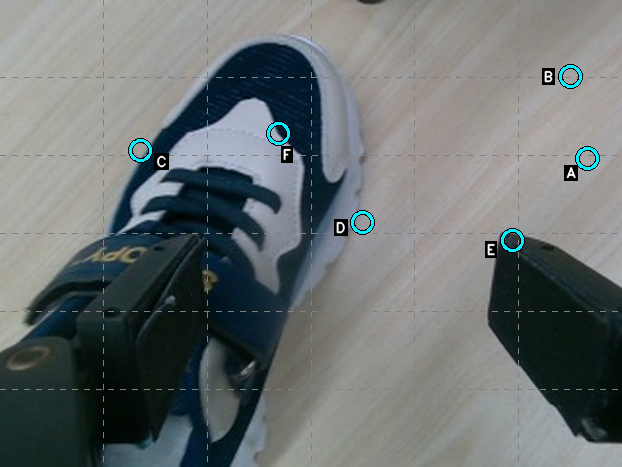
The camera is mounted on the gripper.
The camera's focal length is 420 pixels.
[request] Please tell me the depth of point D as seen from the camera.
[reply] about 0.202 metres
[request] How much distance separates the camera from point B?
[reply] about 0.198 metres
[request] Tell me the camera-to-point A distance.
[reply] about 0.195 metres
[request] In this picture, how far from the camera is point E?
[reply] about 0.093 metres
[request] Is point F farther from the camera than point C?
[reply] nope
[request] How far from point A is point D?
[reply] about 0.108 metres
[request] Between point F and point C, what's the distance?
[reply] about 0.092 metres
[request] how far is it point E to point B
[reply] about 0.151 metres
